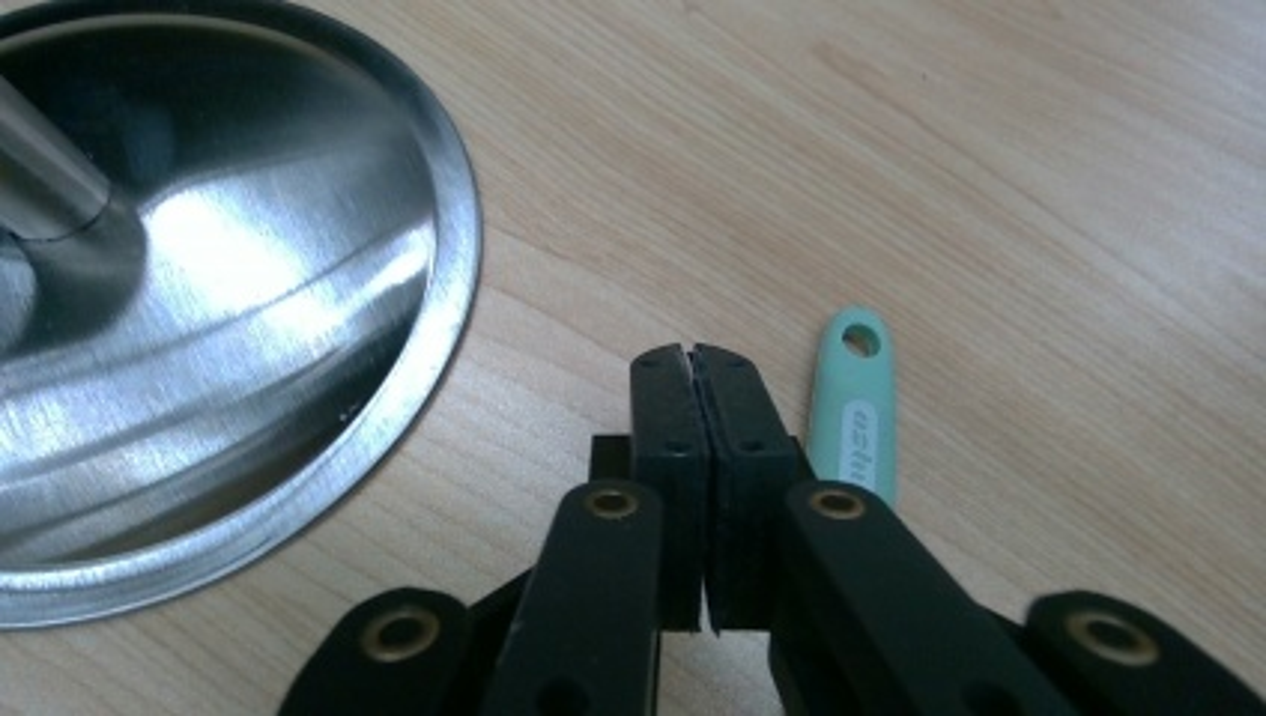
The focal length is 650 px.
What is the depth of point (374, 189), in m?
0.14
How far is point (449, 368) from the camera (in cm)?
13.4
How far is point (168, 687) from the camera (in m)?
0.11
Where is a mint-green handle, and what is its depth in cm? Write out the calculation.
Position in the image: (855, 404)
Edge pixels: (810, 407), (894, 407)
Size in the image = 894 - 810 = 84 px
True size ≈ 1.6 cm
Distance = focal length × true size / size in the image = 650 × 1.6 / 84 = 12.4 cm
